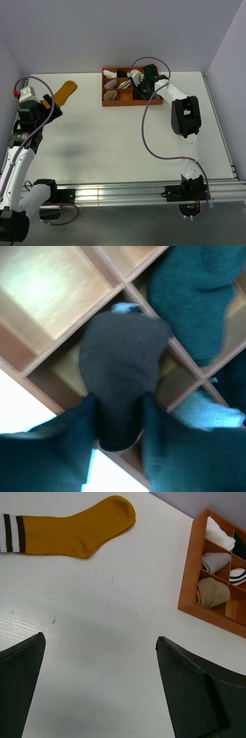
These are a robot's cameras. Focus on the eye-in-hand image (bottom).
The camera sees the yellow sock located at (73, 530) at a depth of 15.5 in.
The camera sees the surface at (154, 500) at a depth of 19.8 in.
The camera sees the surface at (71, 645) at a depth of 13.8 in.
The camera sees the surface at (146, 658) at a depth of 15.9 in.
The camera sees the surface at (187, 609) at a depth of 17.7 in.
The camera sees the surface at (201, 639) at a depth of 18.5 in.
